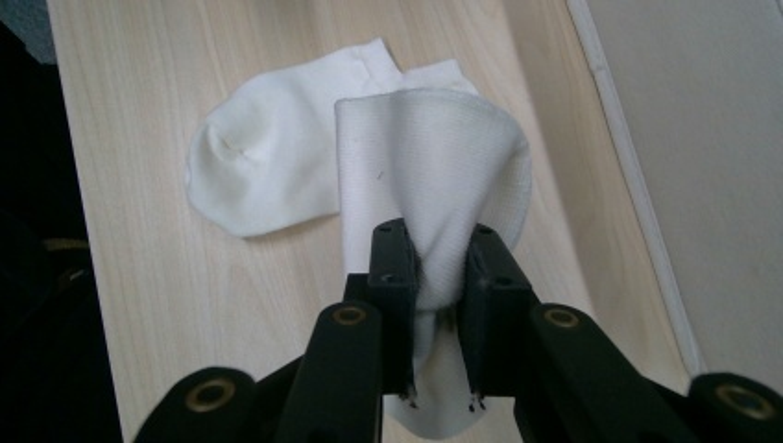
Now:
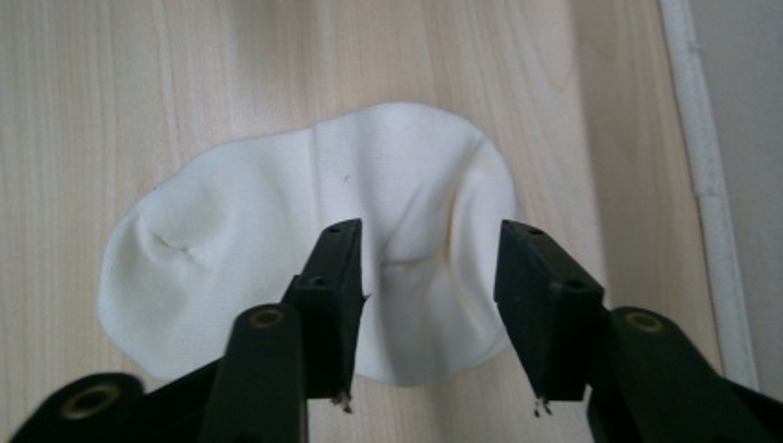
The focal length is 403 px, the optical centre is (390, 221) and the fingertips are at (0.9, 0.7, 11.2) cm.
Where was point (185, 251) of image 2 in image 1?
[242, 153]
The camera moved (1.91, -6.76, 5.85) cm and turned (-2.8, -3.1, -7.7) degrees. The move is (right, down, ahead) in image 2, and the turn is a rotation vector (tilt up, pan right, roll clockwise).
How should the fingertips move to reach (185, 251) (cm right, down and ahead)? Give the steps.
Match in image 1: (242, 153)
Lens distortion: small
Without the rotation = (242, 153) rotated by (2.8, 3.1, 7.7) degrees = (276, 116)
Parallax in y = 116 - 251 = -135 px
Pixels from centre = 116 - 221 = -105 px
Depth = (focal length × move down - pixels from centre × move ahead) / parallax = (403 × (-6.76) - (-105) × 5.85) / (-135) = (-2724.28 - (-614.25)) / (-135) = -2110.03 / (-135) = 15.6 cm
Right of the camera = (x - centre x) × depth / focal length = (185 - 390) × 15.6 / 403 = -7.9 cm
Down from the camera = (y - centre y) × depth / focal length = (251 - 221) × 15.6 / 403 = 1.2 cm
From the fingertips = (right, down, depth) - fingertips = (-7.9, 1.2, 15.6) - (0.9, 0.7, 11.2) = (-8.8, 0.5, 4.4) cm
Between the fingers? no
